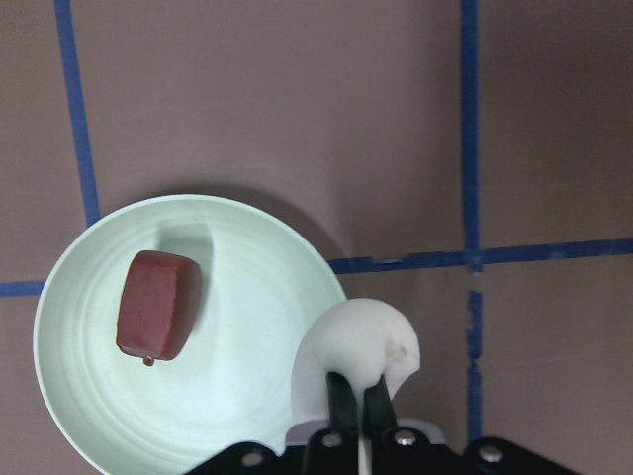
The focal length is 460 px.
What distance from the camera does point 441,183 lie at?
0.281 m

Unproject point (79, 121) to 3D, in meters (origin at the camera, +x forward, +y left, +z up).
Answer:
(0.285, 0.149, 0.073)

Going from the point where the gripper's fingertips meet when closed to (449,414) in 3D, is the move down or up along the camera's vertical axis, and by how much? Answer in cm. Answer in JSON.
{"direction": "down", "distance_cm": 5.8}

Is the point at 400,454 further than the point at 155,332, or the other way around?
the point at 155,332

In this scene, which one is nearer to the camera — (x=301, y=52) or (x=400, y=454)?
(x=400, y=454)

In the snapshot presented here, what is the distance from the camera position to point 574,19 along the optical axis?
0.862ft

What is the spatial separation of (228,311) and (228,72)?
148 mm

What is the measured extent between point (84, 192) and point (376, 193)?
0.185 metres

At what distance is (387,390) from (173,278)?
15.2 centimetres

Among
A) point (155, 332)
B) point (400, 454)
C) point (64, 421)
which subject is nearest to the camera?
point (400, 454)

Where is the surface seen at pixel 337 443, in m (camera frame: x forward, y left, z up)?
(0.112, -0.005, -0.050)

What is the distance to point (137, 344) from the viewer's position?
0.842 ft

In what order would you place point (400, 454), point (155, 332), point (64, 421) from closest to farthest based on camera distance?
point (400, 454) → point (155, 332) → point (64, 421)

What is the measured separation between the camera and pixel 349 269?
291mm

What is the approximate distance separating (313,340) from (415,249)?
0.481 ft

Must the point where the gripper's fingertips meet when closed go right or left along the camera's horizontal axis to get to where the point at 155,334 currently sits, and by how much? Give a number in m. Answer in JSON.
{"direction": "left", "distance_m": 0.103}

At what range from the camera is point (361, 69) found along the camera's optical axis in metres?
0.273

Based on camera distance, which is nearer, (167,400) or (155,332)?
(155,332)

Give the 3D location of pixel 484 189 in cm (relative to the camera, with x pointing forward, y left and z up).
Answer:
(28.0, -10.1, 3.0)

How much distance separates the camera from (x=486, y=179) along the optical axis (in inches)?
10.98

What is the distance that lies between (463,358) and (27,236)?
0.964 feet

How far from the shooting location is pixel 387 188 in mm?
283

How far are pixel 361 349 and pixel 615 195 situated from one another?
22.0cm

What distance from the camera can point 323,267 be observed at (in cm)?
26.5

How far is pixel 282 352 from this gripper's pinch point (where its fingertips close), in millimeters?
142

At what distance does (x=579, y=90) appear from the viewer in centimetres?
26.9

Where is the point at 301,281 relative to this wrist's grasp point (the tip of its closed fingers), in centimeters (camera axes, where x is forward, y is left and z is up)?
(12.4, 2.4, 3.1)
